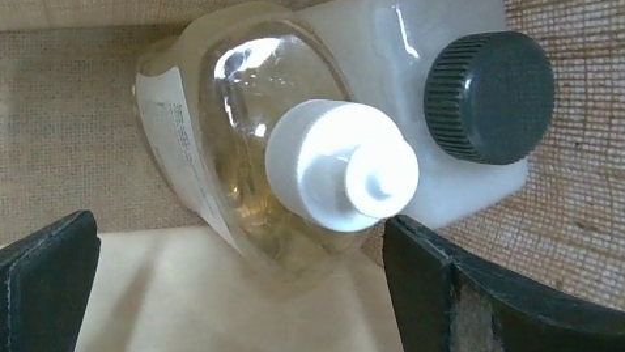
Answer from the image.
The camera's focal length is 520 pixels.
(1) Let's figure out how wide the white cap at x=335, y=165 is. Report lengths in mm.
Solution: ~35mm
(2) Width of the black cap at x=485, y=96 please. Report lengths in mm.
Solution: ~34mm
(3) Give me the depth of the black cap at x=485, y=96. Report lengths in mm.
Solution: ~133mm
